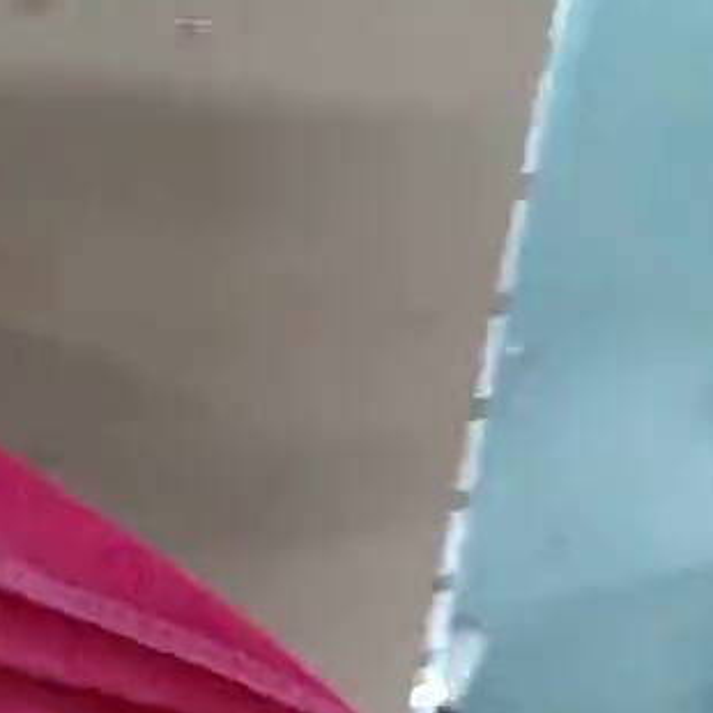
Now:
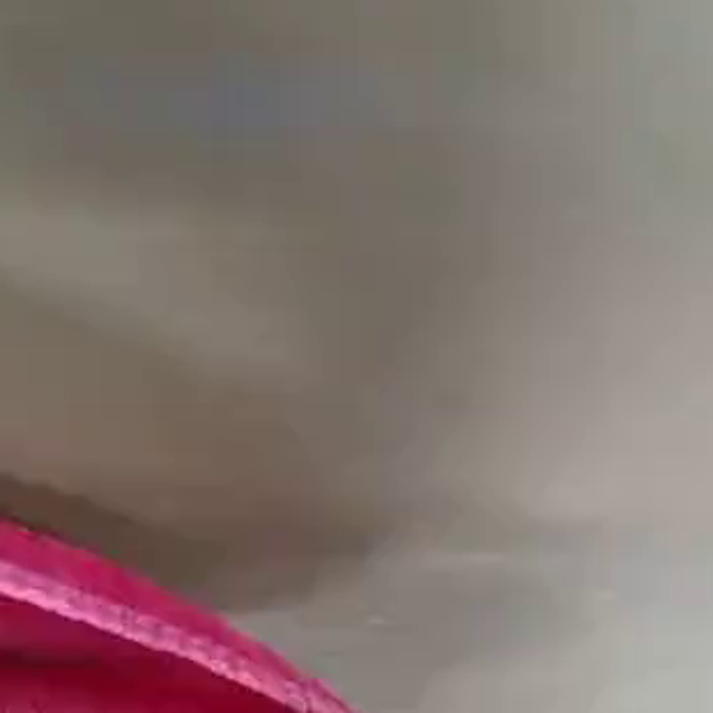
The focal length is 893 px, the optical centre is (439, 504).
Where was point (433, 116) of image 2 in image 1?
out of view
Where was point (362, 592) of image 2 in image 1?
out of view
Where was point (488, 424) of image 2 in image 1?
out of view
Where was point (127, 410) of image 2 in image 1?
out of view
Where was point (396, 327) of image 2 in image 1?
out of view
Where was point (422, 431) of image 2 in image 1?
out of view
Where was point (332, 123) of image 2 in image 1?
out of view
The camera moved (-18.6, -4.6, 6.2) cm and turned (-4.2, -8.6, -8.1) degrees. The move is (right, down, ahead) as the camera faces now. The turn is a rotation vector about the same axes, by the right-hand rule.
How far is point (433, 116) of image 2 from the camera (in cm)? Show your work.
Match in image 1: out of view, so can't triangulate
Depth ≈ 12.7 cm
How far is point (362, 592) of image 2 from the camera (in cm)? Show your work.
Match in image 1: out of view, so can't triangulate
Depth ≈ 18.1 cm
